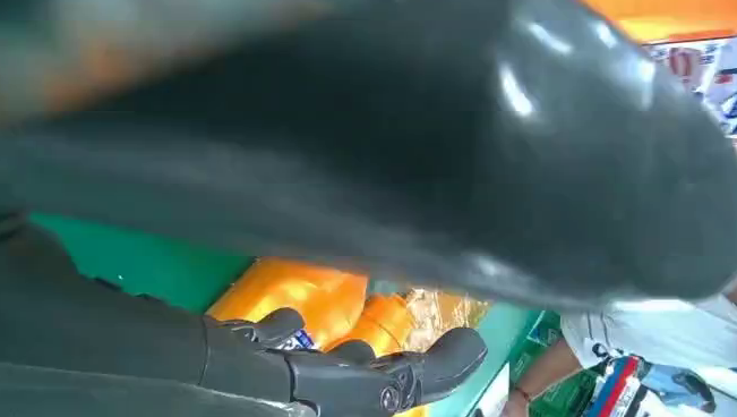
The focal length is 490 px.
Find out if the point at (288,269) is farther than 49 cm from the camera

No.

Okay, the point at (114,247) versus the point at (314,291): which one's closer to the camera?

point at (114,247)

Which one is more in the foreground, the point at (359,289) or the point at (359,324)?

point at (359,289)

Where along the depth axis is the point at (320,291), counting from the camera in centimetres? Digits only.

30.6

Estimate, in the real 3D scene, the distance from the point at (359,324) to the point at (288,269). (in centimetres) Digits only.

12.0

